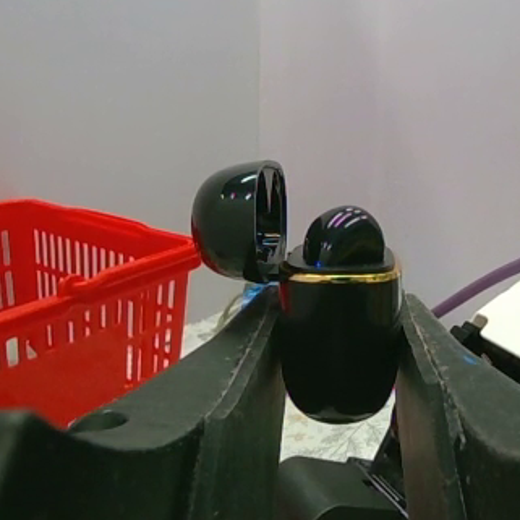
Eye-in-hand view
Would you mind estimating how wide the lid is? Report lengths in cm. Roughly is fine. approx. 2 cm
Estimate how far from the lens the case is. Report lengths in cm. Roughly is fine. approx. 12 cm
How far is the lid from me, looking through this camera? Report lengths in cm. Roughly is fine. approx. 11 cm
Q: distance between the lid @ [243, 219] and the case @ [340, 319]? Report lengths in cm. Roughly is fine. approx. 3 cm
